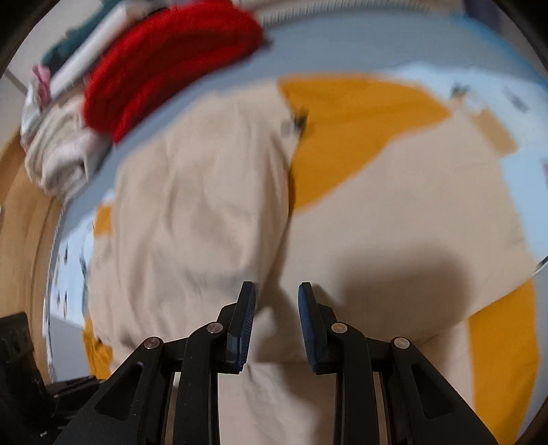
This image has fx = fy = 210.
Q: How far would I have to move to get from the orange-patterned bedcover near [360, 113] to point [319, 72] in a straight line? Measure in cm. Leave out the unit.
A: 14.9
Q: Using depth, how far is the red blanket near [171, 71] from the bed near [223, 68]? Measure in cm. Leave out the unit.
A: 14.0
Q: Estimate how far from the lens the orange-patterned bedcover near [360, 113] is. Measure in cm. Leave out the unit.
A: 19.4
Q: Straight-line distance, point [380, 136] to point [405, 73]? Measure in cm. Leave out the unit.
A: 17.0
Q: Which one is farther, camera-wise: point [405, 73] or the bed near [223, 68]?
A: bed near [223, 68]
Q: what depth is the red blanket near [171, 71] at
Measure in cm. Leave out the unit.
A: 38.2
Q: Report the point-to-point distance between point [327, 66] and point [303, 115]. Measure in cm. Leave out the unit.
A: 16.8
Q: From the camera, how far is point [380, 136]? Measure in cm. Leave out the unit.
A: 18.1
